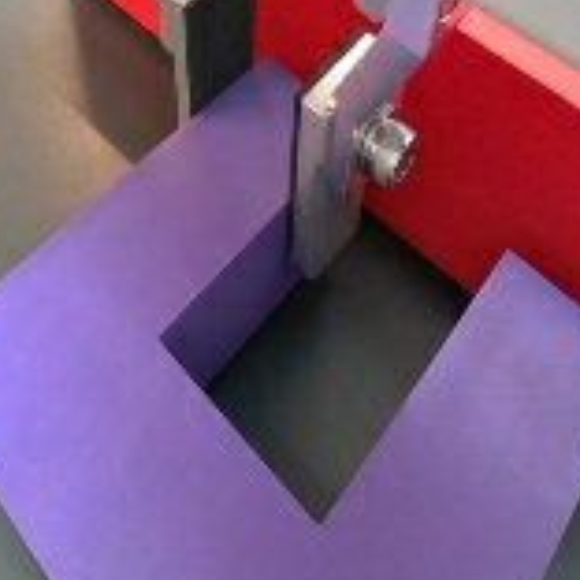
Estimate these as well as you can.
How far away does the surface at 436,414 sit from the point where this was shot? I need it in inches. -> The depth is 4.7 inches.
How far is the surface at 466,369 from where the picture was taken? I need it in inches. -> It's about 5.0 inches away.
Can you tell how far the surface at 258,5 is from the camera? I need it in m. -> 0.162 metres from the camera.
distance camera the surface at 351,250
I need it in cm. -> It's roughly 16.9 centimetres from the lens.
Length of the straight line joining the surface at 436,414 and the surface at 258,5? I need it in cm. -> About 9.7 centimetres.
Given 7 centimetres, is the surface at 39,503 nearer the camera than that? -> no
